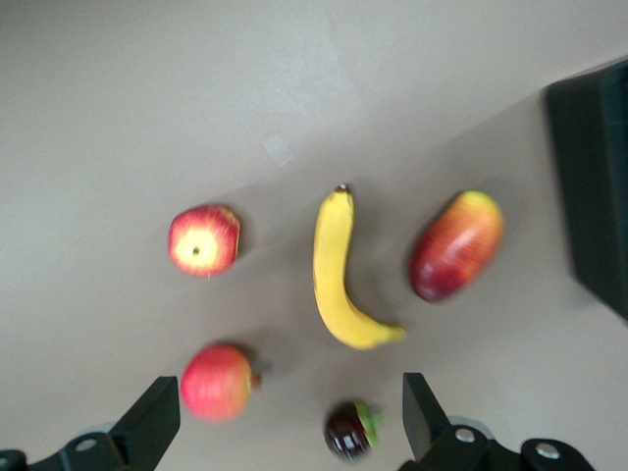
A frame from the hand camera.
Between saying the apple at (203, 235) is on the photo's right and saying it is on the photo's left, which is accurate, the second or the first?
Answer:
The second
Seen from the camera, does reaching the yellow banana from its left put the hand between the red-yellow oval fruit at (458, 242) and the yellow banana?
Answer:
No
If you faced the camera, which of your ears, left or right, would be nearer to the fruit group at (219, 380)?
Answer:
Right
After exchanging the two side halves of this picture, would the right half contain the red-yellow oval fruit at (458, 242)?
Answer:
No
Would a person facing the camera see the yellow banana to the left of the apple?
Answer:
Yes
